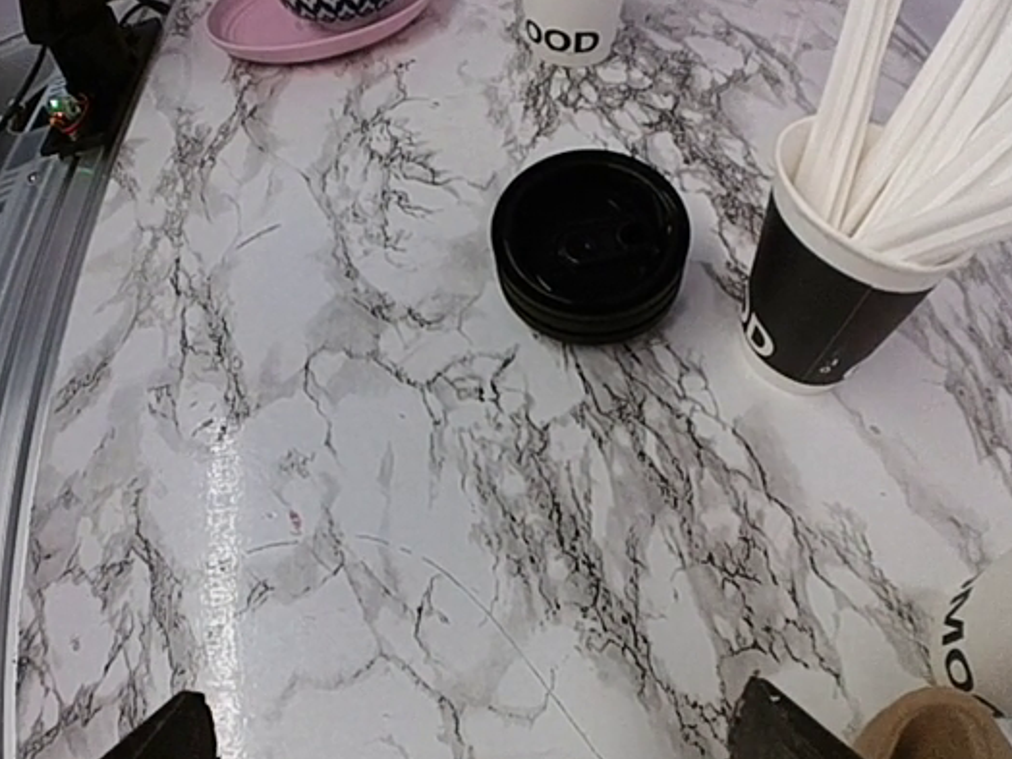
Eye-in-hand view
(1) From the camera's point of view, is the marble or the lid at (588, 228) farther away?
Solution: It would be the lid.
(2) the lid at (588, 228) how wide
Solution: Somewhere near 8.7 cm.
